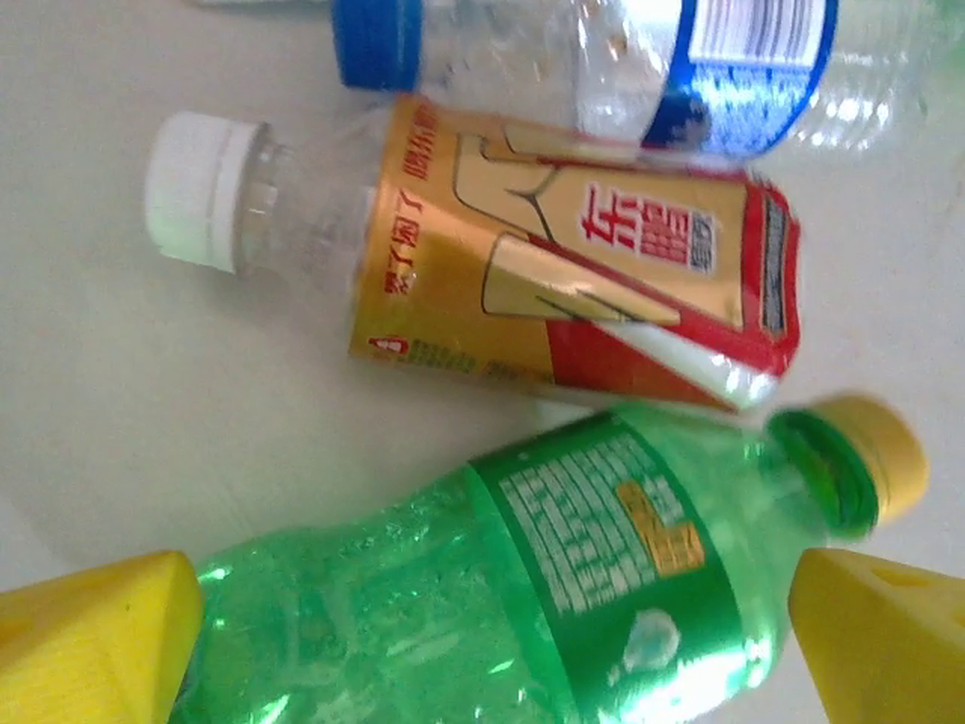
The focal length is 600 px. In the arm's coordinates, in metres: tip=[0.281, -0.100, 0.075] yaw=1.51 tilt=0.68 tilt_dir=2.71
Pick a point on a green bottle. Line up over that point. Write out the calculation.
Green bottle: at (597, 572)
Spot straight below the gripper: (481, 574)
Error right in the image ~ 0.020 m
Error up in the image ~ 0.000 m
Image right, in the arm's axes = (cos(yaw), sin(yaw)) = (cos(1.51), sin(1.51)) = (0.061, 0.998)
Image up, in the arm's axes = (-sin(yaw), cos(yaw)) = (-0.998, 0.061)
Move = error right * image right + error up * image up = 0.020 * (0.061, 0.998) + 0.000 * (-0.998, 0.061) = (0.001, 0.020) m
Goal = tip + move = (0.281, -0.100) + (0.001, 0.020) = (0.282, -0.080) m
Length of the move = sqrt(0.001**2 + 0.020**2) = 0.02002 m
Lined up already (within 0.02 m)? 0.02002 >= 0.02, so no
